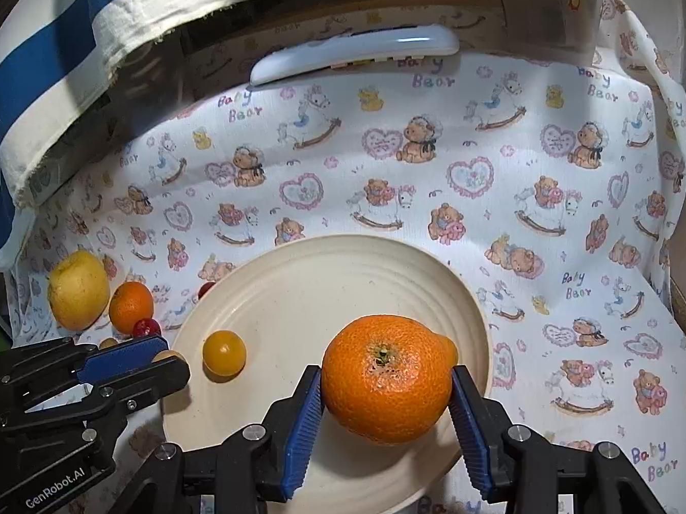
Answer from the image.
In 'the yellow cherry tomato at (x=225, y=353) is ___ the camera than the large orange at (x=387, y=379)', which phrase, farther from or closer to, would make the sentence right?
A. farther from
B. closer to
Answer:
A. farther from
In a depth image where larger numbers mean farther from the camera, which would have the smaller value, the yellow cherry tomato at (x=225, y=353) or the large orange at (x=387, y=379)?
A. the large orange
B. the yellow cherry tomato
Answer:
A. the large orange
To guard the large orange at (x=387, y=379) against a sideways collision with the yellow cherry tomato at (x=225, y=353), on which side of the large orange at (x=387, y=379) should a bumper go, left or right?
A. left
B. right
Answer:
A. left
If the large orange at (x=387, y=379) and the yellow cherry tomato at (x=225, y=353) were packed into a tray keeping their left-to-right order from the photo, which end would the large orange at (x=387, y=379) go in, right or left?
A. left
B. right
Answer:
B. right
